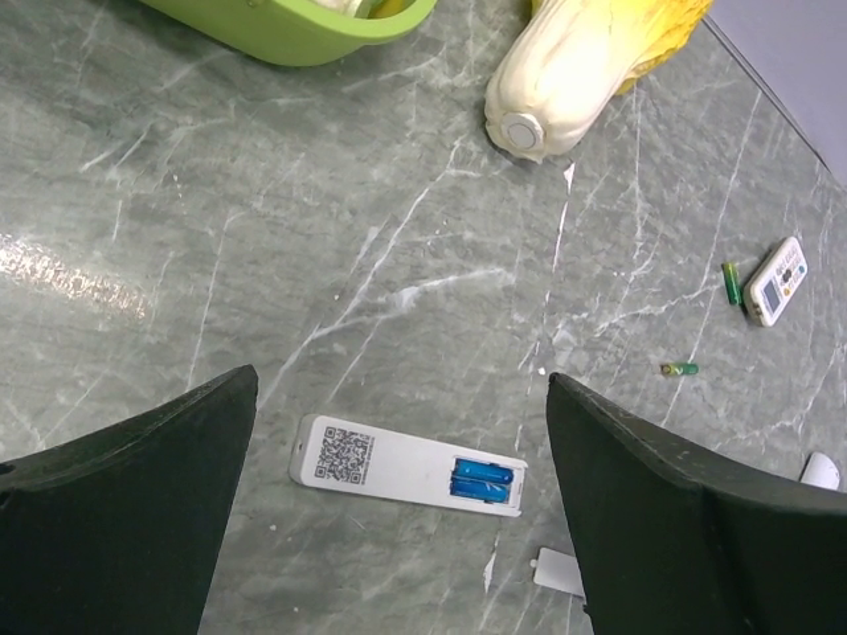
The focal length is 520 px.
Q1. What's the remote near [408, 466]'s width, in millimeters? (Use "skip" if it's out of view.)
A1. 34 mm

